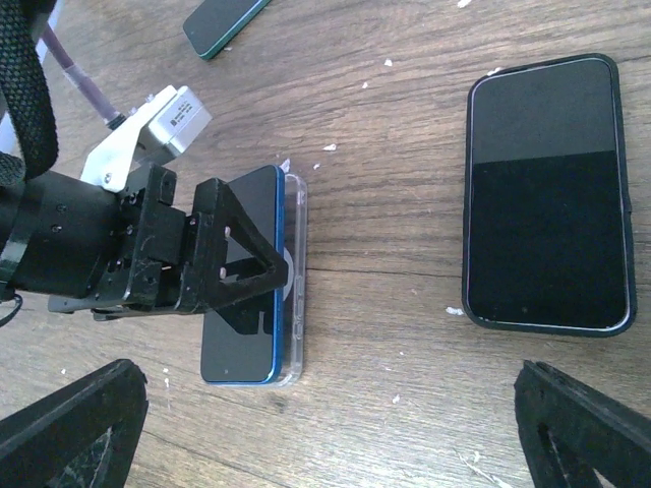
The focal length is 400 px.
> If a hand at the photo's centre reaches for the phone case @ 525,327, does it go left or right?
right
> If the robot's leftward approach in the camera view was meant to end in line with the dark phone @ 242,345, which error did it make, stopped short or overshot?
stopped short
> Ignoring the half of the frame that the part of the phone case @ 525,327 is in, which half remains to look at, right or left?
left
